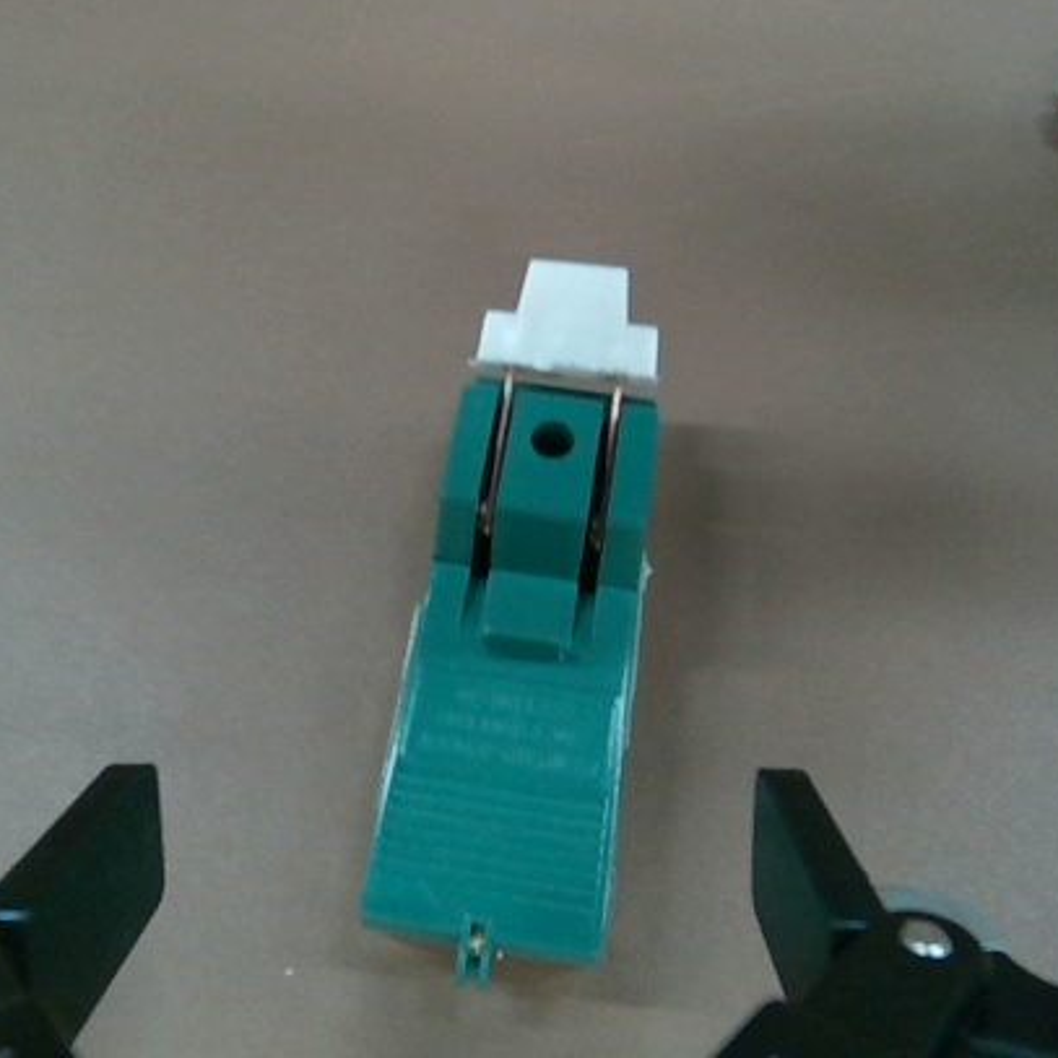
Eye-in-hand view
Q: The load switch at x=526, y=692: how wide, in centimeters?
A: Side to side, the width of the load switch at x=526, y=692 is about 4.4cm.
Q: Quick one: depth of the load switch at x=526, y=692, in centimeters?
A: The load switch at x=526, y=692 lies at roughly 19.1cm from the camera.
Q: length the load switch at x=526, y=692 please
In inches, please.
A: Physically, the load switch at x=526, y=692 is about 5.5in in length.
